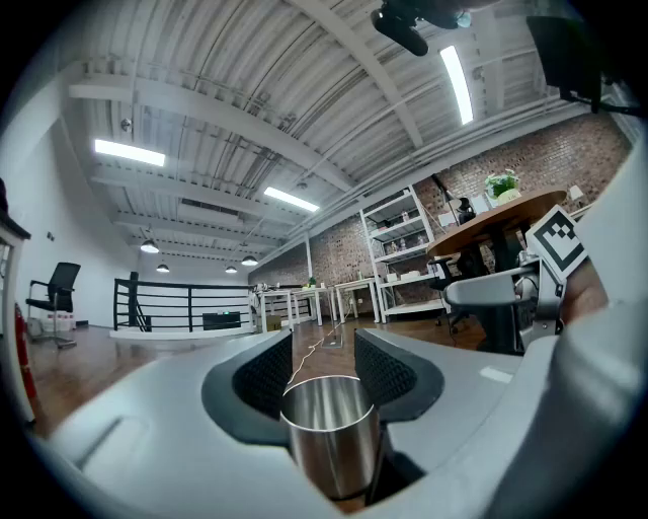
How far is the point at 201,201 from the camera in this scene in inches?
102.21

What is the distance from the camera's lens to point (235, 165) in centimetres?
236.4

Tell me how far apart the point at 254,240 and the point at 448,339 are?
18.267ft

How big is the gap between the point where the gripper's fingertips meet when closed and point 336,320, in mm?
3314

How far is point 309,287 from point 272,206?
2.185m

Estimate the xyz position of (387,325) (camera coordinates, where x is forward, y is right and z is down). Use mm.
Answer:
(1998, 907, 1003)

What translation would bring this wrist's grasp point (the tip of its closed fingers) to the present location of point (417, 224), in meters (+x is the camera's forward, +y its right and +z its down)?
(2.147, 1.523, -0.571)

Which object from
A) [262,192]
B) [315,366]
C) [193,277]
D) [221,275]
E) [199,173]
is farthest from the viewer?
[221,275]

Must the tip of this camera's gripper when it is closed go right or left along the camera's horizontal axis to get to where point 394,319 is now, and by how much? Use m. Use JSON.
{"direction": "right", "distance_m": 1.134}

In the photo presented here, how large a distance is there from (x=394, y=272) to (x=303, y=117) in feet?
9.997

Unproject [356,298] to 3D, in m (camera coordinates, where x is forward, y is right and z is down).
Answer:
(3.343, 0.740, 0.957)

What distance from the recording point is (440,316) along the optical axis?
1491 mm

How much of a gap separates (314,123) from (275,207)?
2.392 meters

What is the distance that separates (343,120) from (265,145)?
1.250m

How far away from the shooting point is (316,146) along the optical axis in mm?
2346

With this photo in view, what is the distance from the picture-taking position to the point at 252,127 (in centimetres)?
156.2

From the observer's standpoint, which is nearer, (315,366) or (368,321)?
(315,366)

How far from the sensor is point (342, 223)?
3868 mm

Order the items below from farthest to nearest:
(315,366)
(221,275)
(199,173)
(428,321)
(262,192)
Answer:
1. (221,275)
2. (262,192)
3. (199,173)
4. (428,321)
5. (315,366)

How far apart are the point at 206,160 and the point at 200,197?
812mm

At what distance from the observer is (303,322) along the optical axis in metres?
3.450

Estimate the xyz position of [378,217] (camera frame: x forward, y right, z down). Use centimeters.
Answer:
(279.6, 103.5, -74.1)

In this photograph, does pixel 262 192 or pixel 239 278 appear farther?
pixel 239 278

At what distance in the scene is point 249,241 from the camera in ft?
16.411

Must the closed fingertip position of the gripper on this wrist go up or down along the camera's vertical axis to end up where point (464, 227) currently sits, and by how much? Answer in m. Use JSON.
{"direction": "up", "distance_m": 0.176}

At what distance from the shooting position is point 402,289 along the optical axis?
2644 mm

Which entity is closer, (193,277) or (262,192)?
(262,192)
